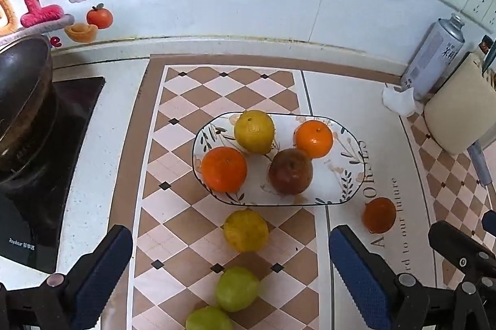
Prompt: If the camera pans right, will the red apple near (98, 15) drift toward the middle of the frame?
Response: no

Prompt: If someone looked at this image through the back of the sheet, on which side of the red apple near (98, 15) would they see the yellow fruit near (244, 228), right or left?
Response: left

